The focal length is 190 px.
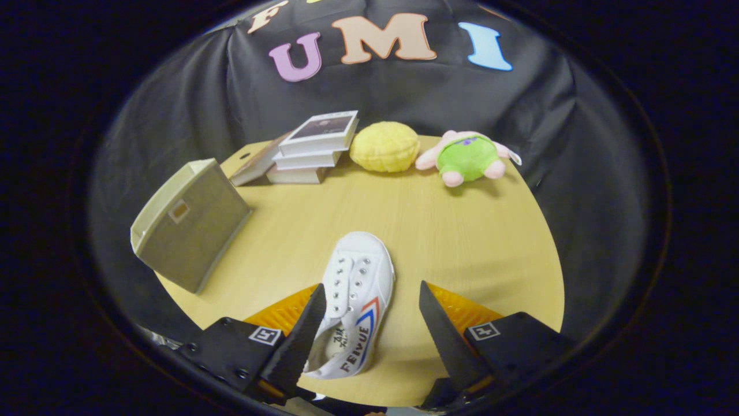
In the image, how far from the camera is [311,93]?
0.660 meters

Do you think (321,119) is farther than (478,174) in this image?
Yes

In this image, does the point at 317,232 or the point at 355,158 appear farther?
the point at 355,158

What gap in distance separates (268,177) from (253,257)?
0.830 ft

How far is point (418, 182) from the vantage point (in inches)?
15.95

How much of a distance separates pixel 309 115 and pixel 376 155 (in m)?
0.637

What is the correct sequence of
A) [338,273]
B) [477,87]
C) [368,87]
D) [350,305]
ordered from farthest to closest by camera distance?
1. [368,87]
2. [477,87]
3. [338,273]
4. [350,305]

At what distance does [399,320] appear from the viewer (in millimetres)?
214

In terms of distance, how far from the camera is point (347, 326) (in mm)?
170

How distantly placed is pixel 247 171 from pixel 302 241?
0.282 metres

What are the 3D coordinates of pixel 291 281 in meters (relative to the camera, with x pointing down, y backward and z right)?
(0.121, -0.264, -0.132)

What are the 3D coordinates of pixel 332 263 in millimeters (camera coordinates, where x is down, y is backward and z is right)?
(72, -237, -55)

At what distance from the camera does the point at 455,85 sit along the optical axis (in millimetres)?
468

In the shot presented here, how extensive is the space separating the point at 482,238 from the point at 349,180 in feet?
1.036

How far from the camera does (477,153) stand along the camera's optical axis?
0.309 metres

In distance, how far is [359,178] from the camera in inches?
16.99

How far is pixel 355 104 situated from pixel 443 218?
688 mm

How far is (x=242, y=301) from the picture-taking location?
0.769 ft

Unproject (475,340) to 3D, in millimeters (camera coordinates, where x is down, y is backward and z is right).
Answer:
(64, -57, 45)

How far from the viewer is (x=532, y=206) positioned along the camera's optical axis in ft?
1.036

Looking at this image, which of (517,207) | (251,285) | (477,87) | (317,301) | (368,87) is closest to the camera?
(317,301)

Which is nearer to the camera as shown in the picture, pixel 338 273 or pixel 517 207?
pixel 338 273

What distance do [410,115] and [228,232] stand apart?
0.751m
